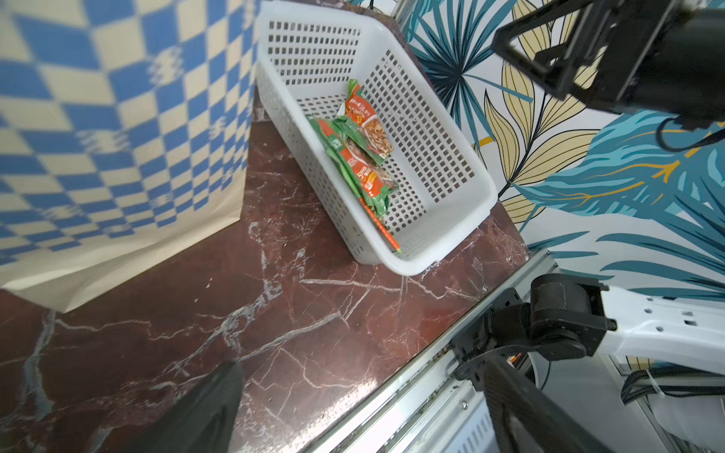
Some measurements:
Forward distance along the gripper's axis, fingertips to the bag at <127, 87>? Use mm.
The bag at <127, 87>: 32 mm.
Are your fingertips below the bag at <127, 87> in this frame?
Yes.
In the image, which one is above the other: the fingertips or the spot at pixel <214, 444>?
The fingertips appear above the spot at pixel <214, 444> in the image.
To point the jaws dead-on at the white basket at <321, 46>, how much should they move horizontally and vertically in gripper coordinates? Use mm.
It's 62 mm to the left and 141 mm up in the gripper's frame.
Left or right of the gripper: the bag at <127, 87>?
For the bag at <127, 87>, it's left.
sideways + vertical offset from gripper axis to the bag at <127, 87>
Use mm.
To line the gripper up with the bag at <127, 87> in its own frame, it should move 78 mm to the left and 88 mm up.
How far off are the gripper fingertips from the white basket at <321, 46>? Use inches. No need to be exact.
17 in away.
